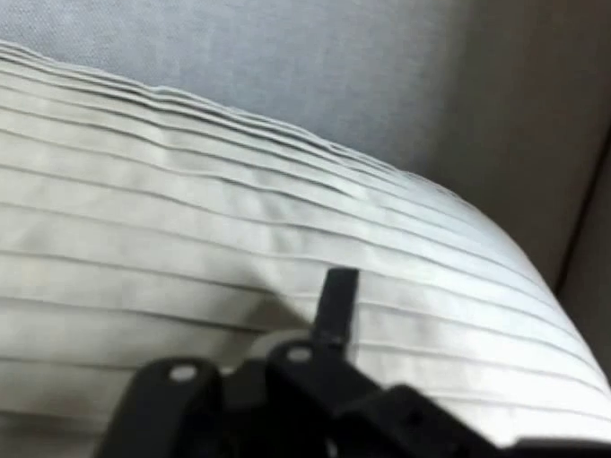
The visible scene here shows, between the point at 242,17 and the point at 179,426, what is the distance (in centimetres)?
24.6

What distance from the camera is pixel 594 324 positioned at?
0.36 metres

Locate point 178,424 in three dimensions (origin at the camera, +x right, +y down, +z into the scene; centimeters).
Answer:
(-1.8, 2.8, 9.9)

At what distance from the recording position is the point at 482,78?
1.137 ft

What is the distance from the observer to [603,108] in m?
0.36

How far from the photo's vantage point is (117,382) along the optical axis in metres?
0.14

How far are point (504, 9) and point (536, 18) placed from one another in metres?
0.02

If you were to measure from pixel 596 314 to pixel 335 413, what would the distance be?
1.023ft

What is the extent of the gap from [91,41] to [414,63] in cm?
15.1

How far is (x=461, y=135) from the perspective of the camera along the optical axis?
0.35 meters

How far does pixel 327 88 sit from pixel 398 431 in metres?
0.26

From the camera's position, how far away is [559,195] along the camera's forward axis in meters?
0.38

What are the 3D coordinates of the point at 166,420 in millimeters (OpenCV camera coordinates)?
(-20, 28, 100)

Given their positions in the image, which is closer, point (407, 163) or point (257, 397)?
point (257, 397)

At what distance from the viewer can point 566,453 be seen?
0.09 meters

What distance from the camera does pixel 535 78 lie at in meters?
0.35

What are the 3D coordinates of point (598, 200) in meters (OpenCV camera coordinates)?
(0.171, -0.017, 0.366)

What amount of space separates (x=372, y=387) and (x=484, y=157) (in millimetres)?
282

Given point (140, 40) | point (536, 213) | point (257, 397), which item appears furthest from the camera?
point (536, 213)

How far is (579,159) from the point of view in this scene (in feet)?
1.22

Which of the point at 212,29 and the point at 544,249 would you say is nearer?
the point at 212,29

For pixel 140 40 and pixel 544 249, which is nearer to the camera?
pixel 140 40

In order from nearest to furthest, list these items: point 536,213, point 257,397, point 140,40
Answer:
point 257,397
point 140,40
point 536,213
